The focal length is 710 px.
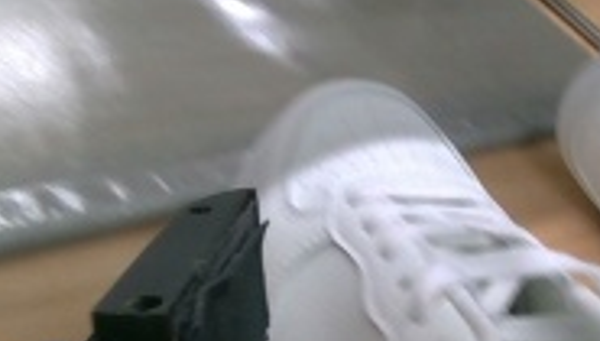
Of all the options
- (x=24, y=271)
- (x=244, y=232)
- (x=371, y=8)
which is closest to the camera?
(x=244, y=232)

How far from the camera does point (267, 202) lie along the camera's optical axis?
23.3 centimetres

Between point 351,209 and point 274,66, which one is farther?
point 274,66

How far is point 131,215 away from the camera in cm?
27.9

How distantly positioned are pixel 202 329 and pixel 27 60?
0.931 feet

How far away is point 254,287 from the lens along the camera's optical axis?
0.097m

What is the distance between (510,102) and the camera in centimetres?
41.5

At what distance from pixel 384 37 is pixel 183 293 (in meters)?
0.370

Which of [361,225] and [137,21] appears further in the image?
[137,21]

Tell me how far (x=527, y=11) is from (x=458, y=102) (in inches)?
6.37

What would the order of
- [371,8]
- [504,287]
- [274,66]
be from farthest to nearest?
[371,8] > [274,66] > [504,287]

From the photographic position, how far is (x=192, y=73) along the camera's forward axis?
1.176ft

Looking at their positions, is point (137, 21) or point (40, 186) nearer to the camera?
point (40, 186)

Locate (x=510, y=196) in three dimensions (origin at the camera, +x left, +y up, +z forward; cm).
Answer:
(-10.8, -1.3, 35.1)

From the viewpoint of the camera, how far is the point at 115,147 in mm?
307

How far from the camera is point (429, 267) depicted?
0.168m

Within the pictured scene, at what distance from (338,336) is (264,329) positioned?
80mm

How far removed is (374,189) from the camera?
21.8 centimetres

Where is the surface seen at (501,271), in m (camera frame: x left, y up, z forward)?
(-0.051, -0.025, 0.171)

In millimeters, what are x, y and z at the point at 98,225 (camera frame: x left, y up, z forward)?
(72, -21, 273)

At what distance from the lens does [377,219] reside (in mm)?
199

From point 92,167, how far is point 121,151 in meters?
0.015
